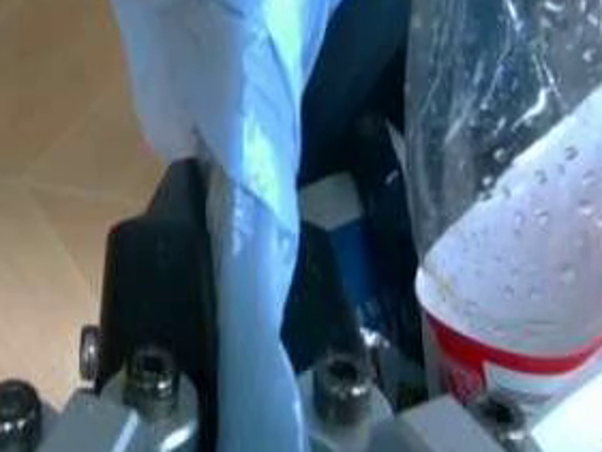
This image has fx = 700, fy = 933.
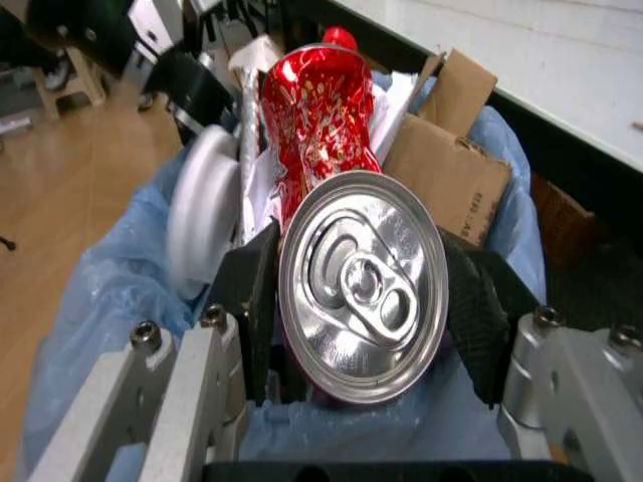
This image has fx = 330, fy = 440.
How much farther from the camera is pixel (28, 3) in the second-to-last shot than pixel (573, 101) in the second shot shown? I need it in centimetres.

60.1

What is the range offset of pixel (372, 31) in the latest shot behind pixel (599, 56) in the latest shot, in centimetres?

15.0

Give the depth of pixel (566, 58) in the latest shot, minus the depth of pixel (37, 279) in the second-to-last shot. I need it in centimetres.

-52.1

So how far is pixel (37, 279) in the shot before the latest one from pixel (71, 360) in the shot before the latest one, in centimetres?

8.4

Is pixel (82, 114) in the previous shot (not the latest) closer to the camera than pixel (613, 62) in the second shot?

no

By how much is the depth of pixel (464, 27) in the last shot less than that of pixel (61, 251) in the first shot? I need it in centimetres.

47.5

